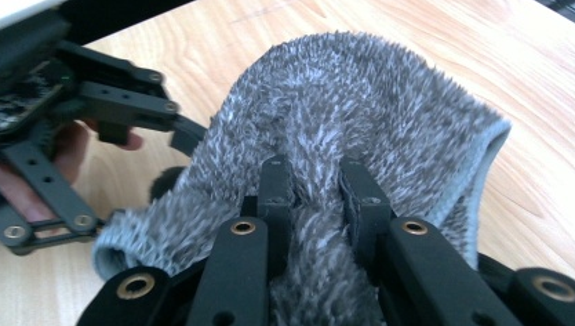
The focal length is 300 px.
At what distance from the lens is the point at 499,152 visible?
237 millimetres

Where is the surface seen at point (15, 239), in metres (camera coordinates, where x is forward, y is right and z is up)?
(0.126, -0.116, -0.033)

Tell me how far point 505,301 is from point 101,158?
12.01 inches

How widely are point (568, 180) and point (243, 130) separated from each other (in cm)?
24.5

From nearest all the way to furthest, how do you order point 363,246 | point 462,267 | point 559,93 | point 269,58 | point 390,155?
point 462,267 < point 363,246 < point 390,155 < point 269,58 < point 559,93

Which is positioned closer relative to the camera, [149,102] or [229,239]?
[229,239]

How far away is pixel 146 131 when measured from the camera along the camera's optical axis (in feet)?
0.929

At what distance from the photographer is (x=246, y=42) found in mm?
330

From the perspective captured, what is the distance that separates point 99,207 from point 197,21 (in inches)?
9.45

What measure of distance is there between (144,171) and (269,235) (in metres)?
0.221

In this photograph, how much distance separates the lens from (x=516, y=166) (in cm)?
23.0

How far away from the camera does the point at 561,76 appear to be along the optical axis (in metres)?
0.267

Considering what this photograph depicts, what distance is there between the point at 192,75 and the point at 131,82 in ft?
0.462

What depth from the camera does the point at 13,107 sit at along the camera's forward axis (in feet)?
0.435

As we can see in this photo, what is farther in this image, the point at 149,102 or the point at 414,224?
the point at 149,102

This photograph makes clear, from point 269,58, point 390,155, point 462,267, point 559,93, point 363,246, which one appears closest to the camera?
point 462,267

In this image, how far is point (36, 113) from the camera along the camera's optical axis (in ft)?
0.457

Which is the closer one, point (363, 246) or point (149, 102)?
point (363, 246)

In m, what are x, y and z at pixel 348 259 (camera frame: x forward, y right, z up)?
(0.079, 0.016, -0.025)

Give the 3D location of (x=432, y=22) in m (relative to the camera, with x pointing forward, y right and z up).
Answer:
(0.317, 0.154, 0.149)

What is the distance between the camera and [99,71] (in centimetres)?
17.5

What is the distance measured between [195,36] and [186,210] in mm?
302

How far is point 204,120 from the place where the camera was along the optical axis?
11.11 inches
